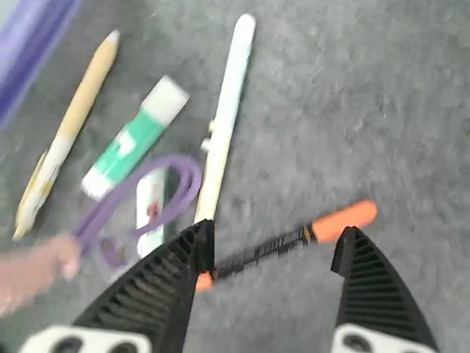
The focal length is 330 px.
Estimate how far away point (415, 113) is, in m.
0.210
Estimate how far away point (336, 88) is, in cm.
20.9
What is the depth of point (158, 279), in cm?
9.7
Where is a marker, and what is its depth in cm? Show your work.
Position in the image: (46, 170)
Endpoints: (13, 238), (116, 30)
Size in pixels = √((116 − 13)² + (238 − 30)²) = 232 px
True size ≈ 15.5 cm
Distance = focal length × true size / size in pixels = 330 × 15.5 / 232 = 22.0 cm
